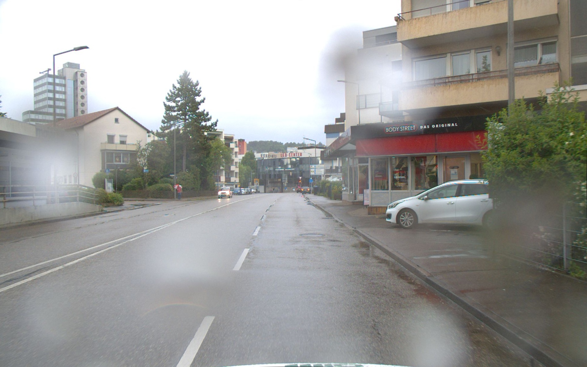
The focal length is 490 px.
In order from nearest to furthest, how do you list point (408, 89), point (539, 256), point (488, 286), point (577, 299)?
point (577, 299), point (488, 286), point (539, 256), point (408, 89)

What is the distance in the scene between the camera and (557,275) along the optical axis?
294 inches

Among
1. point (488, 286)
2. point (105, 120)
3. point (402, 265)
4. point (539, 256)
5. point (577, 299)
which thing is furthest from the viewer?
point (105, 120)

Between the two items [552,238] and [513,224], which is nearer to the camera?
[552,238]

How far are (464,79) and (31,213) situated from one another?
62.6 feet

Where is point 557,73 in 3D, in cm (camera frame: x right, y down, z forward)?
(923, -363, 1759)

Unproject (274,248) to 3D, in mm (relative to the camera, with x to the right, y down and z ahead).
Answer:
(-570, 1552, 11856)

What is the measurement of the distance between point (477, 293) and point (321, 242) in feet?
22.5

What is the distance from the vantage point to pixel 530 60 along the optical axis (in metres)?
19.8

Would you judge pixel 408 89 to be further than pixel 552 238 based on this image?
Yes

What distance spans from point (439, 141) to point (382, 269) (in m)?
12.1

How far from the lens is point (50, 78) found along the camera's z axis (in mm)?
26908

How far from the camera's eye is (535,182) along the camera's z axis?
856cm

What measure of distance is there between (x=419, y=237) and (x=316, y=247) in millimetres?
3115

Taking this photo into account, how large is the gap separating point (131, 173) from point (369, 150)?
41.6 metres

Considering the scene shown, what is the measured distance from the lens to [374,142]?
21.4 m

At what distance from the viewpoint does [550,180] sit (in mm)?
8232

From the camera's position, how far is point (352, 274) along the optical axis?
27.9 ft

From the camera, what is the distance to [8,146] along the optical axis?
75.0ft

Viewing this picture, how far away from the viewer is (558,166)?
828cm

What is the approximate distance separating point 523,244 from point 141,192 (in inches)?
2046

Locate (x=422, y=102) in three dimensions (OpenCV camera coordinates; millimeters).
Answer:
(5045, -3014, 20125)

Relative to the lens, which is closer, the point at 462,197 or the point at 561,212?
the point at 561,212
